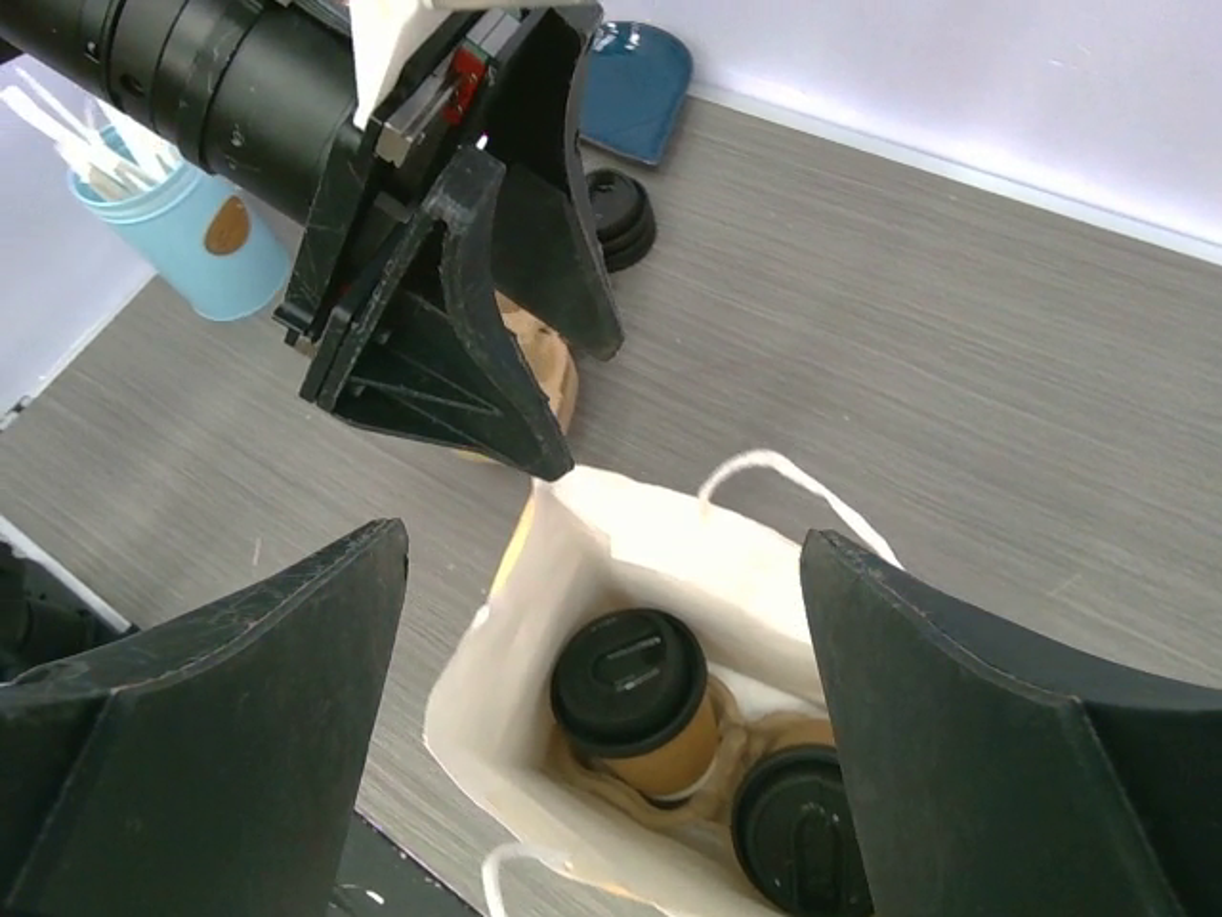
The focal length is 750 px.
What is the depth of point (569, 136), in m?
0.228
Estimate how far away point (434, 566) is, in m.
0.584
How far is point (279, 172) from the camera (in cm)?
18.8
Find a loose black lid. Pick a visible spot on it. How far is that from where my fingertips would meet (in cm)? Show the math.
Where the fingertips would meet: pixel (599, 548), depth ≈ 14.9 cm
Loose black lid: pixel (615, 201), depth ≈ 65.4 cm
Ahead = object depth - fingertip depth = 65.4 - 14.9 = 50.5 cm
Right of the fingertips ≈ 0.4 cm
Down from the fingertips ≈ -24.2 cm
Total distance = √(ahead² + right² + down²) = √(50.5² + 0.4² + (-24.2)²) = 56.0 cm
